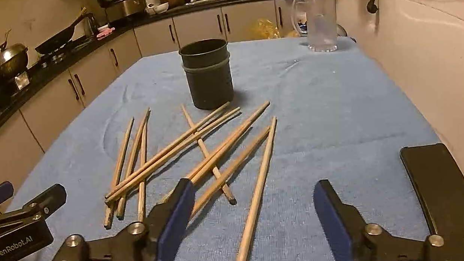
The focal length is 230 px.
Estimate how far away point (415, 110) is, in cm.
31.0
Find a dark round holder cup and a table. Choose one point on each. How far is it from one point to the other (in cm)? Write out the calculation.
Dark round holder cup: pixel (207, 74), depth ≈ 34.6 cm
Table: pixel (333, 104), depth ≈ 35.3 cm
Difference in the image plane ≈ 20.3 cm
Depth difference = 35.3 - 34.6 = 0.7 cm
Distance = sqrt(difference in the image plane^2 + depth difference^2) = sqrt(20.3^2 + 0.7^2) = 20.3 cm
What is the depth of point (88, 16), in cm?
142.8
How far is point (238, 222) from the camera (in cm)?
20.7
